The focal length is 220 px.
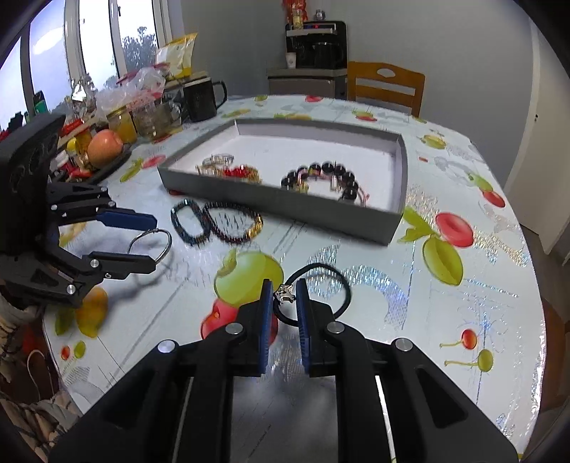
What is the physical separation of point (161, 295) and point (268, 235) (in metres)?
0.11

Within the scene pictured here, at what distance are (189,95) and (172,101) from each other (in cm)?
6.6

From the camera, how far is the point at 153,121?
0.46 metres

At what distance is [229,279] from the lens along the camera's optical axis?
0.17 metres

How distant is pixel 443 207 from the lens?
204 millimetres

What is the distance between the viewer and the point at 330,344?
0.07 meters

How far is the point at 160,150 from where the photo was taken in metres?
0.40

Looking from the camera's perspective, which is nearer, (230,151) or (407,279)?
(407,279)

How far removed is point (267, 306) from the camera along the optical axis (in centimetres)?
9.6

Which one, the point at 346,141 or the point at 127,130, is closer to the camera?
the point at 346,141

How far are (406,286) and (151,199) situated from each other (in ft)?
1.01

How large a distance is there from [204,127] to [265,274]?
1.475 feet

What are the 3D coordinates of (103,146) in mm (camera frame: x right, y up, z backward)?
(-385, 188, -328)

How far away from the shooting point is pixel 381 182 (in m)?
0.24

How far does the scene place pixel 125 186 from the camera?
30.5cm

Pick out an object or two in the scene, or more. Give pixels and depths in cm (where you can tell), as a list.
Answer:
- black mug (201,96): 46.2 cm
- fruit-print cloth (445,256): 15.8 cm
- black cord bracelet (335,281)

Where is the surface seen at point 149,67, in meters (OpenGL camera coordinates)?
(-0.445, 0.559, -0.469)

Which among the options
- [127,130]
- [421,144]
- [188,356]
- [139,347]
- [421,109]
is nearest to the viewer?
[188,356]
